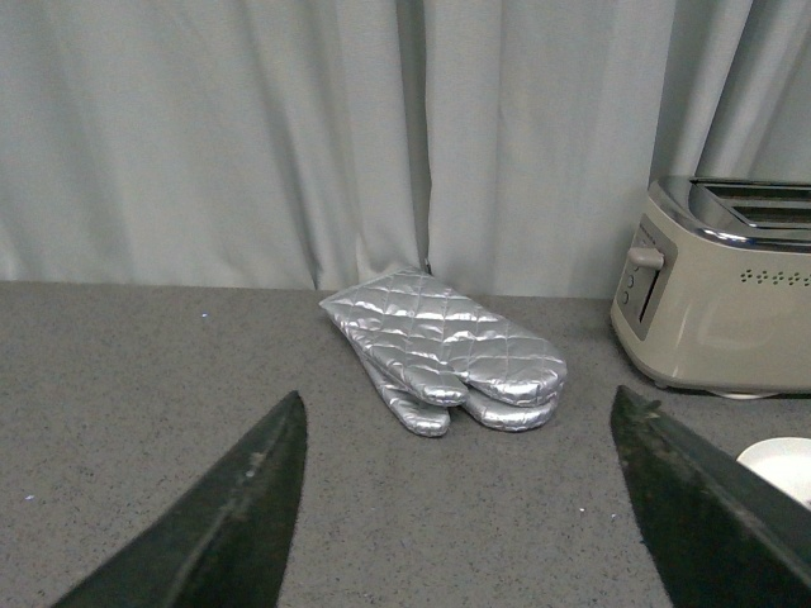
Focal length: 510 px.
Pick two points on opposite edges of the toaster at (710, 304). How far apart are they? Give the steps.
Actual span ≈ 22.6 cm
Endpoints: (710, 179), (710, 390)
Apparent span = 390 − 179 = 211 px
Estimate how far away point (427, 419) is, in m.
0.466
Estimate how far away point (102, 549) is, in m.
0.366
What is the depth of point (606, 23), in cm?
50.0
